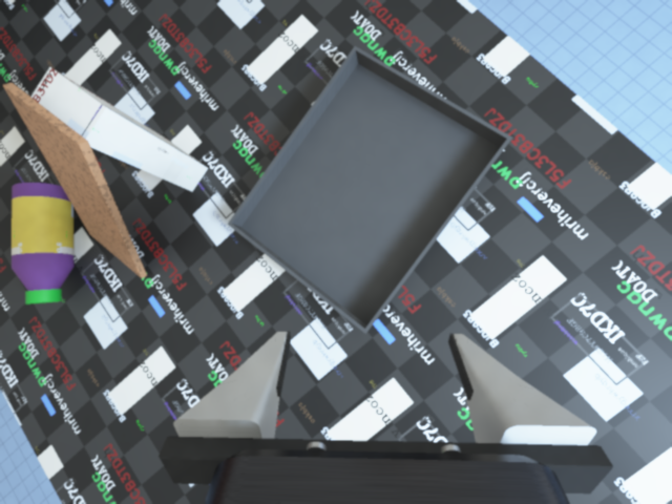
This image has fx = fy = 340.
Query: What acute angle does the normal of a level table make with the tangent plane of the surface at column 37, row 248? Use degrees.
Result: 51 degrees
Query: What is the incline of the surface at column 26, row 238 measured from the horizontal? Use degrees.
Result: 19 degrees
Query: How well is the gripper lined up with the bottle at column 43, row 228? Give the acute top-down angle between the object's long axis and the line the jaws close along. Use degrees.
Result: 84 degrees
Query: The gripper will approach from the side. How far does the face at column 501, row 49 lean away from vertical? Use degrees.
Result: 90 degrees
